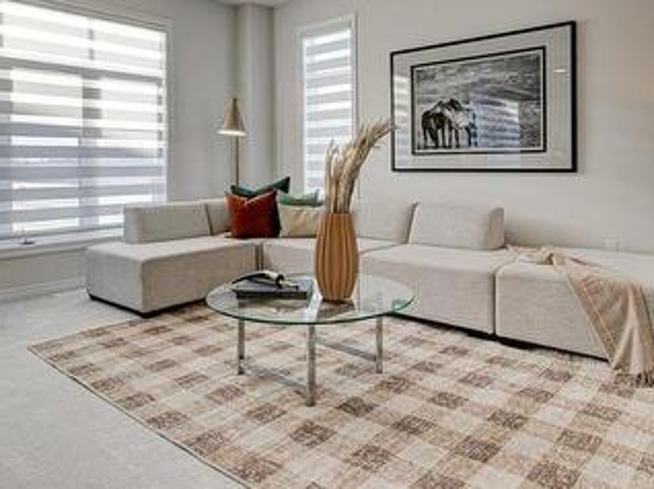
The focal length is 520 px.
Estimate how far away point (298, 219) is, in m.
4.168
